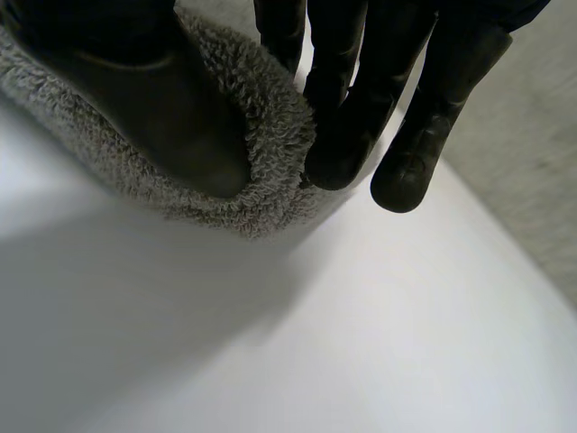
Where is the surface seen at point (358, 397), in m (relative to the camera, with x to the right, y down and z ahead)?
(0.038, 0.097, 0.186)

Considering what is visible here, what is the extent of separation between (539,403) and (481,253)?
0.580ft

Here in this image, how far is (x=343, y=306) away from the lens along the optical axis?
21.6 centimetres

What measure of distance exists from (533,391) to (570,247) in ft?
1.179

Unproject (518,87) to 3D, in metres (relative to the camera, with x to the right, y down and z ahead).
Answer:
(0.357, -0.193, 0.537)

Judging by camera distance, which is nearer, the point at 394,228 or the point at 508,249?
the point at 394,228

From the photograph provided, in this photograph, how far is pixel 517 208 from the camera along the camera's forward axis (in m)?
0.581

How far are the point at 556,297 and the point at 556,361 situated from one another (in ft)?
0.714

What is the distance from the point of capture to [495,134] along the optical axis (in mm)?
570

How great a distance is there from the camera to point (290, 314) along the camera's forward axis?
0.618 feet

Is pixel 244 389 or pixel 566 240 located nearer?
pixel 244 389

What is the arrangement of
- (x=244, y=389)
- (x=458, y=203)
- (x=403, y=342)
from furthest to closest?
(x=458, y=203) → (x=403, y=342) → (x=244, y=389)

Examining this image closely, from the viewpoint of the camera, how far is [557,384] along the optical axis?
345 mm

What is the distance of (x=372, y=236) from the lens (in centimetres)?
27.5

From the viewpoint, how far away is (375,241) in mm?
273

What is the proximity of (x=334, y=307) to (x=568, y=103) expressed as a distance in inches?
21.00

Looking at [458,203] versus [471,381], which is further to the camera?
[458,203]

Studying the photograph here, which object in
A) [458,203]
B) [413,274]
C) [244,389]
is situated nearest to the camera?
[244,389]

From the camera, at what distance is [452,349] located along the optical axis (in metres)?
0.262

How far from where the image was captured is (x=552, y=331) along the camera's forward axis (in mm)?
428

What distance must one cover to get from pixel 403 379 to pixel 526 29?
0.555 meters

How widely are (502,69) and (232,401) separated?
24.09 inches

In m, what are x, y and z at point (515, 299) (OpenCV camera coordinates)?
(0.271, 0.100, 0.414)
